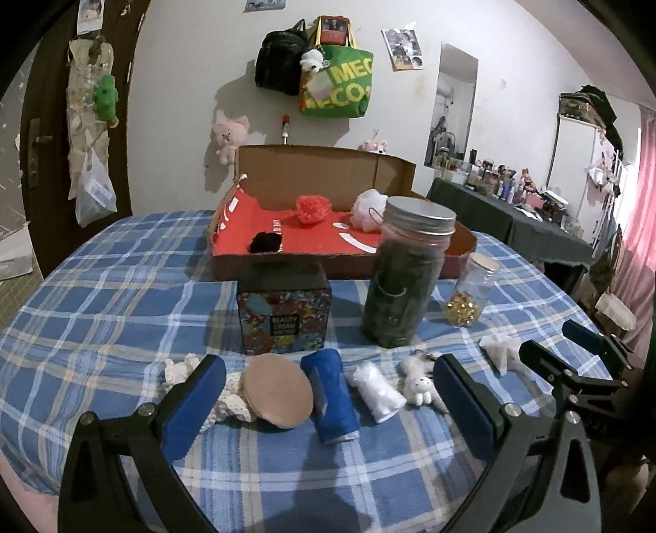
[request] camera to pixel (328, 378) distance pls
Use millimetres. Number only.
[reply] 174
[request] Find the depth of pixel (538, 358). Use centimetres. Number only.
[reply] 12.8
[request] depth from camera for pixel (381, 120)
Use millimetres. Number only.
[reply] 1139
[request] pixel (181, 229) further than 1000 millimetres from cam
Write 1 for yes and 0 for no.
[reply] 0
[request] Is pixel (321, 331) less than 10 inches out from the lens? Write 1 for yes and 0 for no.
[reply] 1
